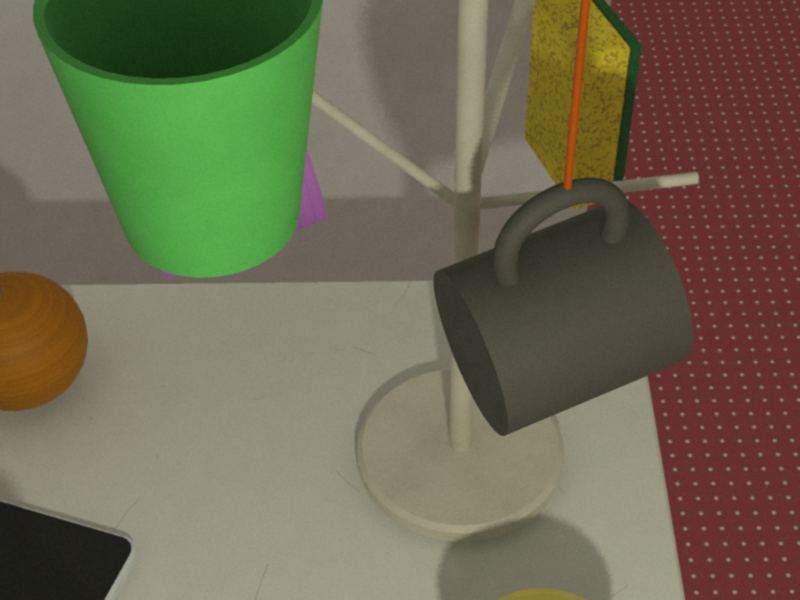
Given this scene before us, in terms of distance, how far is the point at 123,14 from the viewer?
0.438 meters

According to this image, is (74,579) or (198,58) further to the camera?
(74,579)

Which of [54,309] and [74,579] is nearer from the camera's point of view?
[74,579]

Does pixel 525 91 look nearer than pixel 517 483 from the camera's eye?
No

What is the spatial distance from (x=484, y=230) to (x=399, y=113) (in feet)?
0.487

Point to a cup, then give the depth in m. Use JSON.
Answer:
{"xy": [191, 137], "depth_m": 0.391}

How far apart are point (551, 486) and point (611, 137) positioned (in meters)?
0.196

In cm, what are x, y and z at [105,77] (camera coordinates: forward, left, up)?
(37.6, 8.1, 6.1)

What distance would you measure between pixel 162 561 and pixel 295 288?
21.3cm

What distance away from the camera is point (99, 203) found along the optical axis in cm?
116.8

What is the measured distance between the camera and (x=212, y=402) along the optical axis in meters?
0.810

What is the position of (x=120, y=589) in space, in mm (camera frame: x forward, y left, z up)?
(722, 147, -153)

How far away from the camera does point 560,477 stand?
0.761 m

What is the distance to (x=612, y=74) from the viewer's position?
729 millimetres

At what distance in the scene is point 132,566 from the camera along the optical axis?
730 mm

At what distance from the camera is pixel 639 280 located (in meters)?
0.540

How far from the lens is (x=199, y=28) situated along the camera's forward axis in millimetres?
451

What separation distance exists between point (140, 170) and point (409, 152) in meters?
0.732
